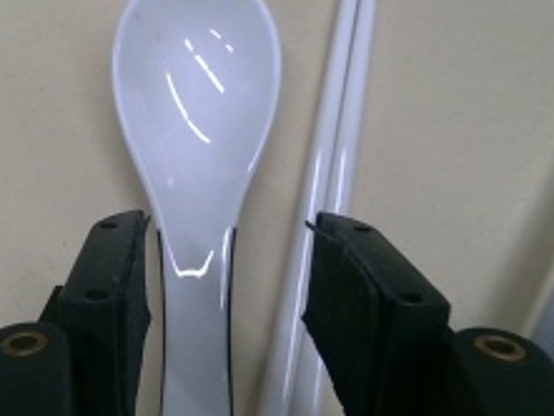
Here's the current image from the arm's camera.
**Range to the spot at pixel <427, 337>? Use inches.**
About 3.1 inches.

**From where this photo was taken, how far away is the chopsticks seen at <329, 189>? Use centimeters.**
It's roughly 18.0 centimeters from the lens.

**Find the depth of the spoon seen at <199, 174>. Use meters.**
0.162 meters from the camera.

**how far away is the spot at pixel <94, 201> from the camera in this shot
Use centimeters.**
I'd estimate 17.0 centimeters.

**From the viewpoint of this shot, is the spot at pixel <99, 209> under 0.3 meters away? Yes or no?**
yes

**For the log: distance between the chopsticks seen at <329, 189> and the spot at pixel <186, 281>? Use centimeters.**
That's roughly 5.6 centimeters.

